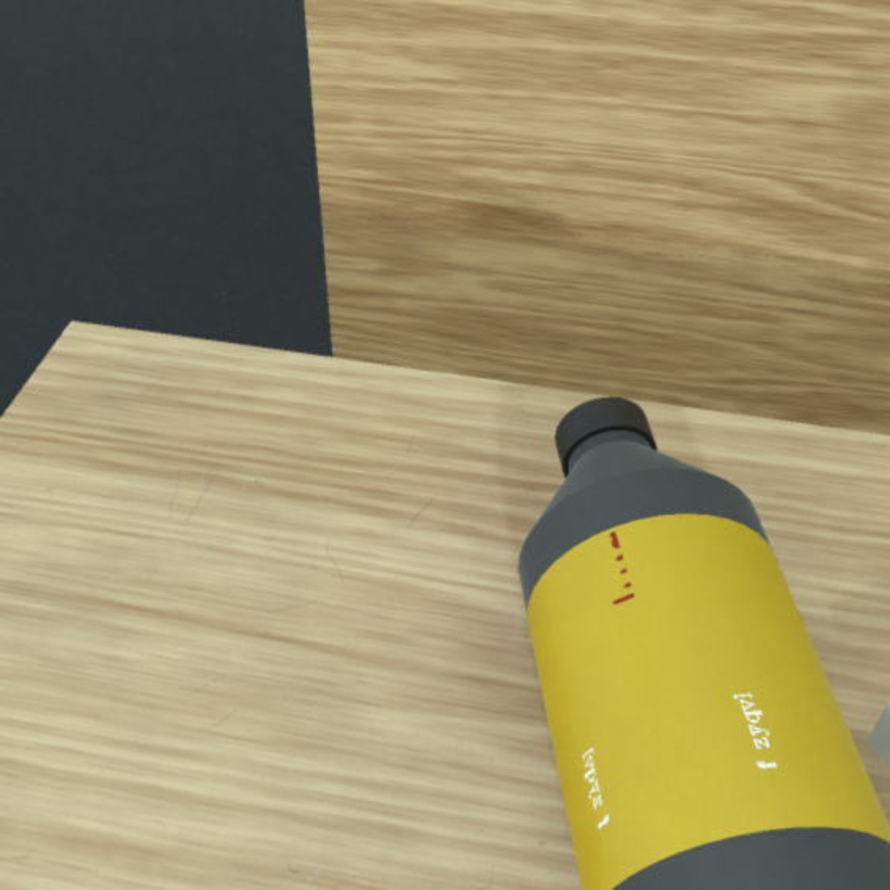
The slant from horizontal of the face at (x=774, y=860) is 6°.
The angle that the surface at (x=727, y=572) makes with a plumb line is 75°.
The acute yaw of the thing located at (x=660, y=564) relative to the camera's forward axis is 7°.
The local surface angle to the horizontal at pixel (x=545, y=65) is 90°.
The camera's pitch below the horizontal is 45°.
